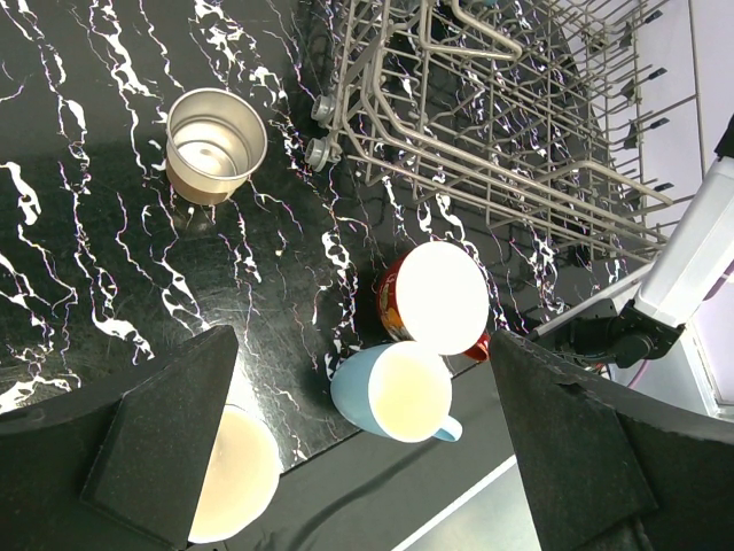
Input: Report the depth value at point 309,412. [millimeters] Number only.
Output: 433
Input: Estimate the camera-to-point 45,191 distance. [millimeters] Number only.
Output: 361
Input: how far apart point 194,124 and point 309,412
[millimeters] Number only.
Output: 285
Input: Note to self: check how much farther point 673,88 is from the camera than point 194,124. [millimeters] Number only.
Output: 249
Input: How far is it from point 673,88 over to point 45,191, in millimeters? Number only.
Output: 786
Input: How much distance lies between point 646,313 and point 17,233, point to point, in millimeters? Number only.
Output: 607
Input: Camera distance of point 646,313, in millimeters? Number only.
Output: 493
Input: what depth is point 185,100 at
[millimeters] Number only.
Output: 350
